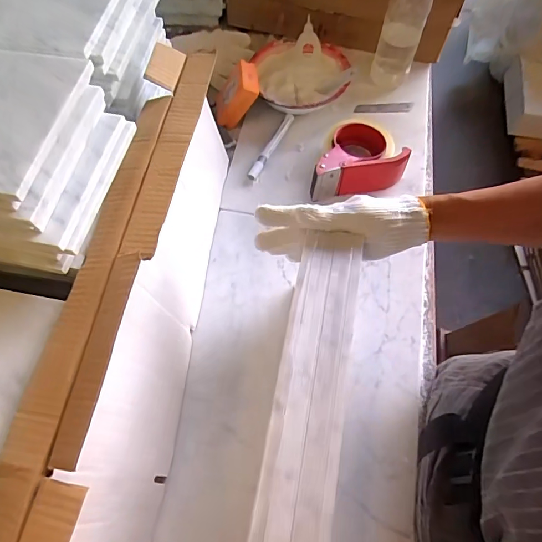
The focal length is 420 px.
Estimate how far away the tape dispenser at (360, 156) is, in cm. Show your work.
Edge pixels: (316, 163), (407, 163)
True span ≈ 14.3 cm
Span in the image = 407 - 316 = 91 px
Distance = focal length · true span / span in the image = 420 · 14.3 / 91 = 66.0 cm
